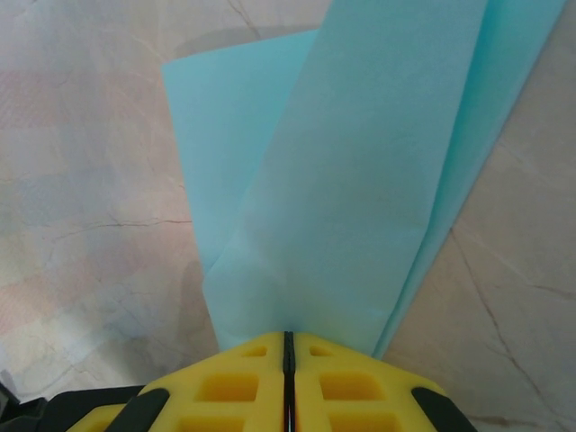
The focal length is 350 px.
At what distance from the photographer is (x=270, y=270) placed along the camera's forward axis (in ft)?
0.293

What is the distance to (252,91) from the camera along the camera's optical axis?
8.0 cm

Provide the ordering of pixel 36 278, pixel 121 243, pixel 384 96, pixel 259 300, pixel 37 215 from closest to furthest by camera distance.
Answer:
1. pixel 384 96
2. pixel 259 300
3. pixel 121 243
4. pixel 37 215
5. pixel 36 278

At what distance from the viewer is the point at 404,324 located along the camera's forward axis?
0.248 ft

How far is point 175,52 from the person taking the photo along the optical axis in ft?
0.294

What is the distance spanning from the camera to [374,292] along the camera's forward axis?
0.248 ft

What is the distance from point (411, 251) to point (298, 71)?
4.2cm

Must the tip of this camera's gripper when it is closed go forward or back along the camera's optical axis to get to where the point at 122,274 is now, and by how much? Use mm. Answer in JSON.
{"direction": "forward", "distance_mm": 48}

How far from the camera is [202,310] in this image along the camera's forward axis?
0.117 m

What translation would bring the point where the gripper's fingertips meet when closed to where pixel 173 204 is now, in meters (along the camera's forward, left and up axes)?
(0.016, 0.036, 0.039)

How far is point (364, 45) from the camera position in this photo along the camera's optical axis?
62mm

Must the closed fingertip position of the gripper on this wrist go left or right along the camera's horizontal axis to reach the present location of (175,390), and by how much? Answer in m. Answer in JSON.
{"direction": "left", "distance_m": 0.021}

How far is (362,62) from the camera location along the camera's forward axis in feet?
0.206

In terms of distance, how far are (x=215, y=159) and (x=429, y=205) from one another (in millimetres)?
54

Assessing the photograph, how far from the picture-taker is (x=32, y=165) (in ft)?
0.520

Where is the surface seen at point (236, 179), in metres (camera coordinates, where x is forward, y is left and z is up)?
(0.090, 0.012, 0.010)

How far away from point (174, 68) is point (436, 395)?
0.308 ft

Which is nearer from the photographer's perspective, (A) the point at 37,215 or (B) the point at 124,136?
(B) the point at 124,136

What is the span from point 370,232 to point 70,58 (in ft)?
0.376

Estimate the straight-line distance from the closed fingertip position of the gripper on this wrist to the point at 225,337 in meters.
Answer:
0.025

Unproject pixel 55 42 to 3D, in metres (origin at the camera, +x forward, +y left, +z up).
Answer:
(0.119, 0.078, 0.060)

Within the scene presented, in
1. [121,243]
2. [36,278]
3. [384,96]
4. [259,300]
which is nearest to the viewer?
[384,96]

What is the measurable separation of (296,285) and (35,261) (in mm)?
178

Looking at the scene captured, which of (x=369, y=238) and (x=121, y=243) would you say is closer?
(x=369, y=238)

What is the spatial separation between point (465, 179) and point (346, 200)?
2.2cm

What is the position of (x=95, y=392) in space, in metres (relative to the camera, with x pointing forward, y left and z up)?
(0.113, 0.060, -0.056)

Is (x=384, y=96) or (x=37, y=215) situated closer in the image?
(x=384, y=96)
